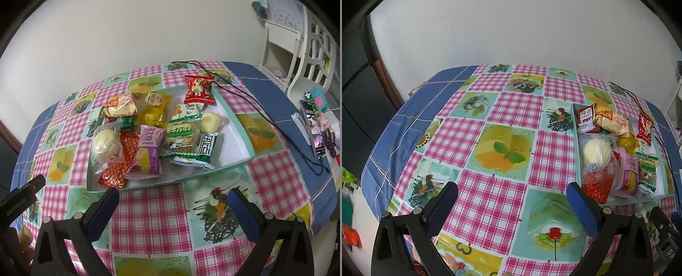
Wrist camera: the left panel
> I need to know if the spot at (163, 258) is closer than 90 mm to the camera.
no
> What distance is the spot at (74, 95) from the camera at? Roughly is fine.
43 cm, roughly.
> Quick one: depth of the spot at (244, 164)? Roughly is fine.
That's 20 cm.
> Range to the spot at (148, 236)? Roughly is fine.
Approximately 16 cm.
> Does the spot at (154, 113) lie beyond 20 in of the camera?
no
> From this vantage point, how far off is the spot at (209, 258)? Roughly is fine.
13 cm, roughly.
